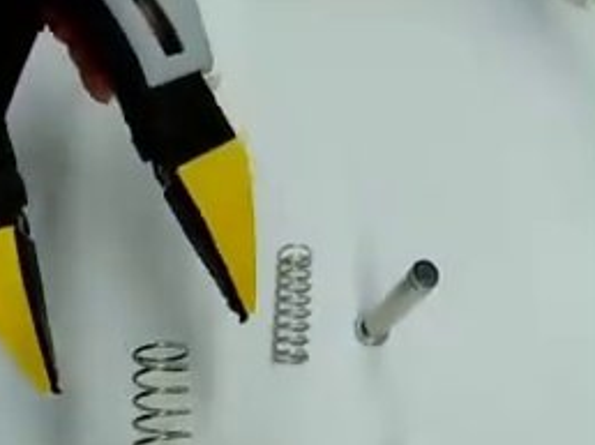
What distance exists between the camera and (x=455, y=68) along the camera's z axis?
351 millimetres

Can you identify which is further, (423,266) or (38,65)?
(38,65)

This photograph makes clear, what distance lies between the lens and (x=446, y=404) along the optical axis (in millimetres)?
210

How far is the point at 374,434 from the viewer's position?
0.196 meters

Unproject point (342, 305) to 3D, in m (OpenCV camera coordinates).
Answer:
(0.022, 0.037, 0.225)

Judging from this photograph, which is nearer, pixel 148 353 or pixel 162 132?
pixel 162 132

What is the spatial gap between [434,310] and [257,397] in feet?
0.325

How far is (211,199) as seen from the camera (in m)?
0.131

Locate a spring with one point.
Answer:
(160, 406)

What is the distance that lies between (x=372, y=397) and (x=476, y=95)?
9.28 inches

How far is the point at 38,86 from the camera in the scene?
0.268 metres

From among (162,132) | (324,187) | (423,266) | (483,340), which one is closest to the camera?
(162,132)

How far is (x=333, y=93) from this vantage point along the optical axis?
303 mm

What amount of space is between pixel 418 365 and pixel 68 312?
0.163m

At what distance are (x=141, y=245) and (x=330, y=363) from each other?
10.3 cm

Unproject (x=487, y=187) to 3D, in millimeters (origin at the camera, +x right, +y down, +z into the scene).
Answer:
(120, -24, 288)

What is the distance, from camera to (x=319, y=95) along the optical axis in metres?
0.299

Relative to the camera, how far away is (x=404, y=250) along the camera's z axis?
0.249m
